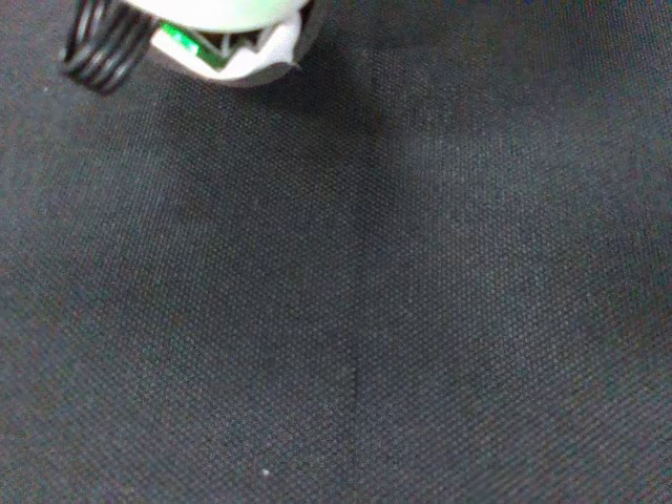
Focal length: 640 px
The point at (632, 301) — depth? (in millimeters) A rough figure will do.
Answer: 97
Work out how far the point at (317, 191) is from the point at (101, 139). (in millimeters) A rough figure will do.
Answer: 40
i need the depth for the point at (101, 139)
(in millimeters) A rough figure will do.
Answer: 113
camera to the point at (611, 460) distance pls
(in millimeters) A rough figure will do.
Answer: 86
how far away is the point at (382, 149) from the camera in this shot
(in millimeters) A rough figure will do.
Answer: 111
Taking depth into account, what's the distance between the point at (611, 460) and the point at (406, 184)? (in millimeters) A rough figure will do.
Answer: 51
